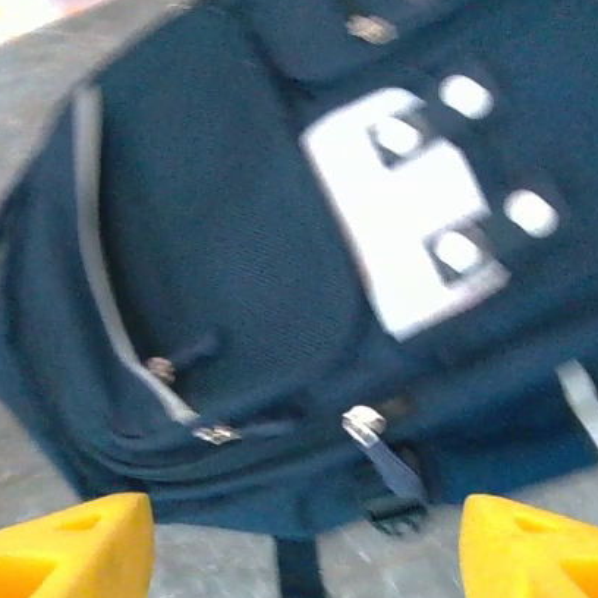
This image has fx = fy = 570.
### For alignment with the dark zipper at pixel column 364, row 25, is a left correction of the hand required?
No.

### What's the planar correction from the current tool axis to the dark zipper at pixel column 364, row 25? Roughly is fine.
1 inch to the right, 3 inches up.

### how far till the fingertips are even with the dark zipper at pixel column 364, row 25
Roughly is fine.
10 inches.

